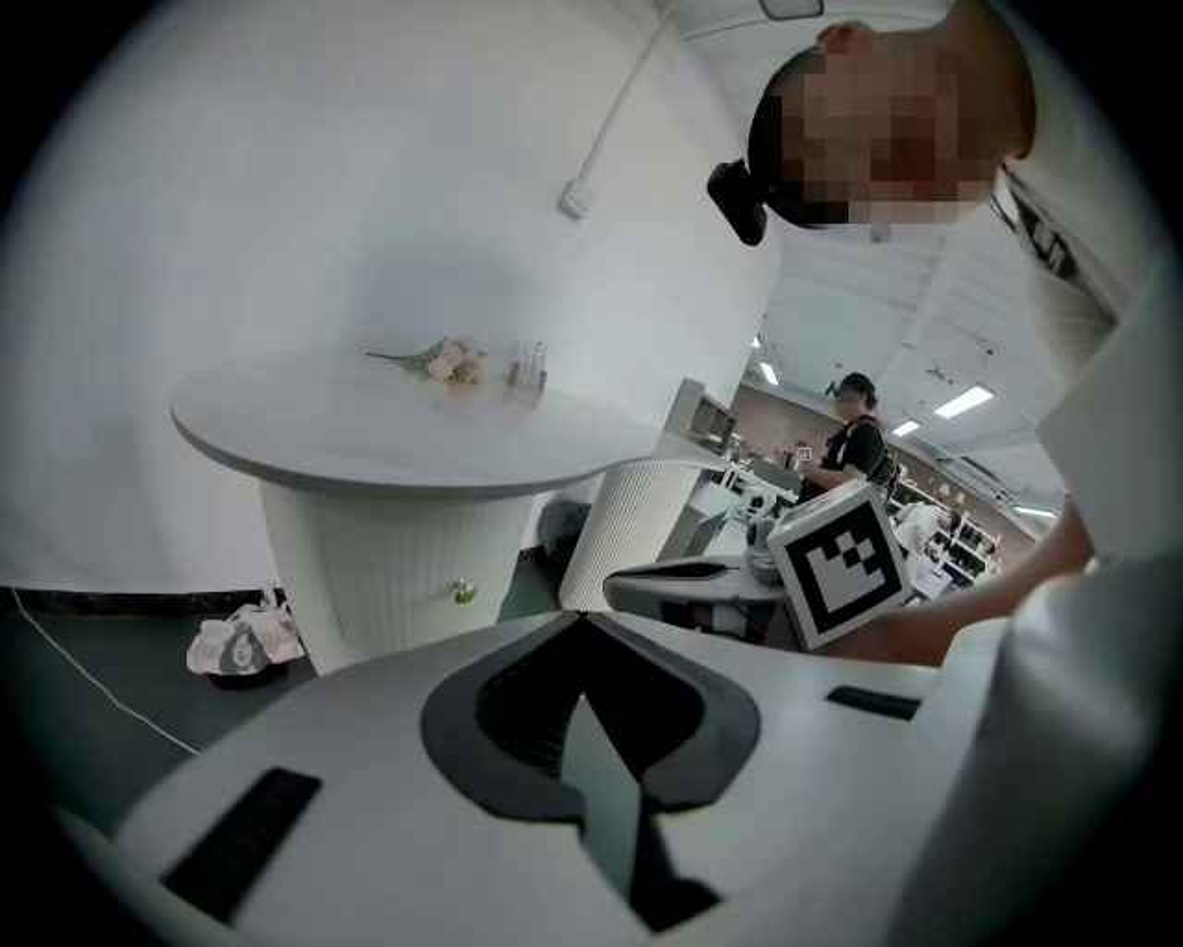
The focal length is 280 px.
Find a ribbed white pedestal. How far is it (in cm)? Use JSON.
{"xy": [638, 504], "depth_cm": 85.6}
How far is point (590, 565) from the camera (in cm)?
96.0
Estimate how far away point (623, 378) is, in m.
1.135
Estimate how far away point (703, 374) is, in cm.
160.3
